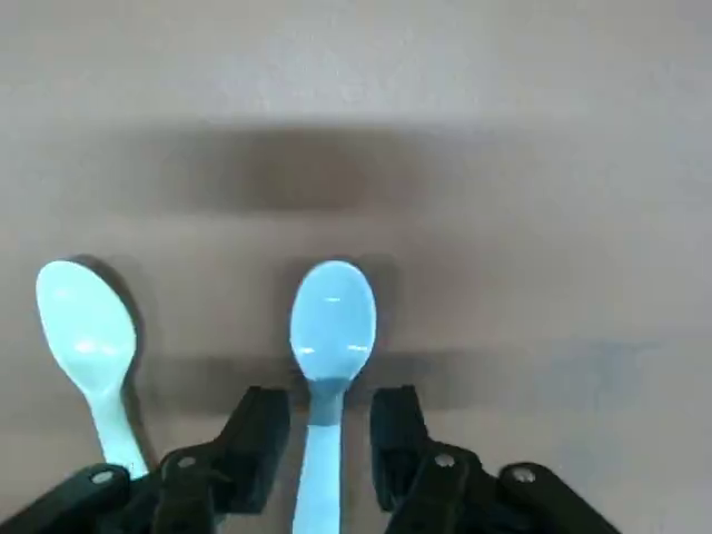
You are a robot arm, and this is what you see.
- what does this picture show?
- two pale spoons lie on a plain greyish-beige surface, with a robot gripper's black fingers reaching in from the bottom.
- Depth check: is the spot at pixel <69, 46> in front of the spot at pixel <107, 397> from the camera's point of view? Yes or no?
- yes
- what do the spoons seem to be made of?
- plastic, by the look of it
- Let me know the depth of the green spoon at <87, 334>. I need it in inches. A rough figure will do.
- 6 inches
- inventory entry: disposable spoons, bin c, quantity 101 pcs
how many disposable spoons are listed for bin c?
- 101 pcs
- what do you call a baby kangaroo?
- a joey
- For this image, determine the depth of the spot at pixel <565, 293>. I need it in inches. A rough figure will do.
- 7 inches
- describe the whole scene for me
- a plain greyish-beige surface fills the view, with soft shadows across it. two light-coloured spoons lie on it, one on the left and one near the middle. black gripper fingers come in from the bottom edge, on either side of the middle spoon.
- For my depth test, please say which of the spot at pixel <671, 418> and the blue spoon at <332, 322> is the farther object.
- the spot at pixel <671, 418>
